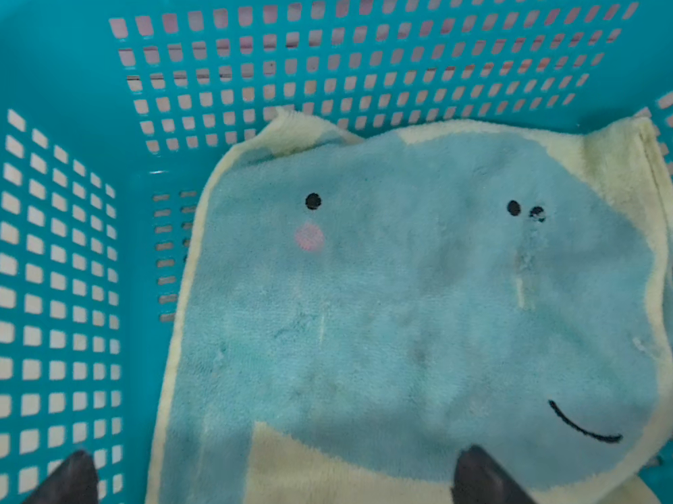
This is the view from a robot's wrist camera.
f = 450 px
<question>Which direction, right or left, would a robot push the teal basket @ [121, 65] to get it to the teal towel @ [427, 295]? Format: JSON</question>
<answer>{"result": "right"}</answer>
<question>Would the fingertips end up beyond the teal basket @ [121, 65] if the gripper moved forward exactly 3.9 inches? Format: JSON</question>
<answer>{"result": false}</answer>
<question>For the gripper to move toward the teal basket @ [121, 65], is the correct image-space direction up or down? Format: JSON</question>
<answer>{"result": "up"}</answer>
